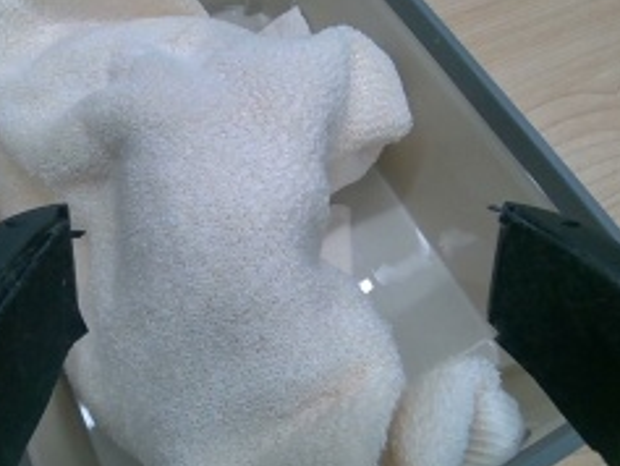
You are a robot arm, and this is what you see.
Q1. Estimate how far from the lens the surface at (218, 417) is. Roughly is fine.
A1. roughly 15cm

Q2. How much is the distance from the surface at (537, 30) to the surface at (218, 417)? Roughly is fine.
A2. roughly 31cm

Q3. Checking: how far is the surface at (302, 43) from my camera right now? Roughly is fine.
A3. roughly 21cm

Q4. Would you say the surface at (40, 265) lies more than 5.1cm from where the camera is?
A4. yes

